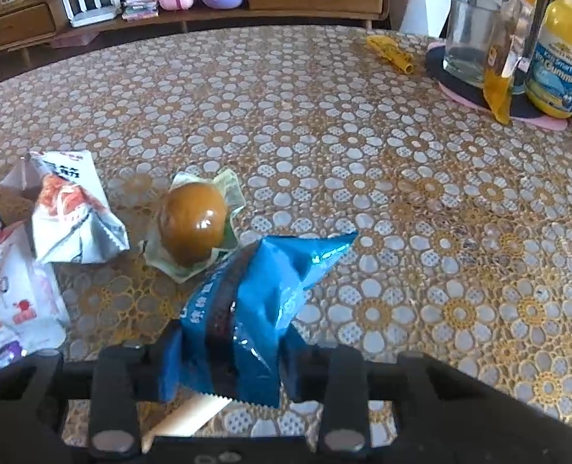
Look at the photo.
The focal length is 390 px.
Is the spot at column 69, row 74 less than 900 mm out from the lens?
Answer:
Yes
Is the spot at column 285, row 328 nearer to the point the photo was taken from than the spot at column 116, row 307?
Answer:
Yes
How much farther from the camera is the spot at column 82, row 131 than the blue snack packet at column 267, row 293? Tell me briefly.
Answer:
Something like 175 mm.
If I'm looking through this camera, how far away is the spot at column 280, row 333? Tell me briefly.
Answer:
Looks like 116 mm.
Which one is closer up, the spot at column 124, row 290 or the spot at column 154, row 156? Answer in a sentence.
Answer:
That would be the spot at column 124, row 290.
